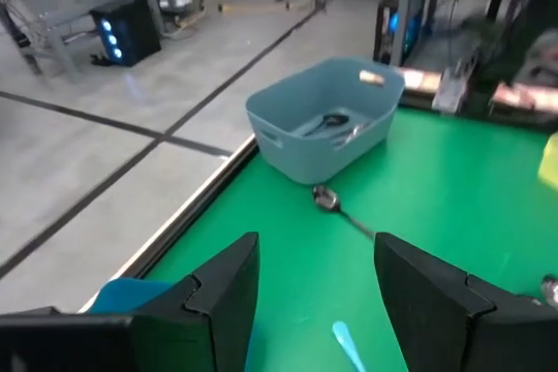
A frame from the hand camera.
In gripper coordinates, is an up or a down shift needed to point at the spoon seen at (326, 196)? Move the gripper down.
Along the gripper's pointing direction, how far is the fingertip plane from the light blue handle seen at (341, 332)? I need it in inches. That'd be 8.5 in.
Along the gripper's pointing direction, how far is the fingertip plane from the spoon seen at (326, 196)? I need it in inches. That'd be 15.9 in.
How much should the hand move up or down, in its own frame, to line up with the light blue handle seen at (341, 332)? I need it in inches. Shift 9.4 in down.
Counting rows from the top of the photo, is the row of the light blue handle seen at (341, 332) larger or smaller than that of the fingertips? The row number is larger for the light blue handle seen at (341, 332).
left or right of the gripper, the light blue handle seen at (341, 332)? I'd say right.
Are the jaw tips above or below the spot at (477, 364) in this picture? In the picture, the jaw tips are above the spot at (477, 364).
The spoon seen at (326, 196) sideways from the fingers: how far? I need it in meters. That's 0.051 m to the right.
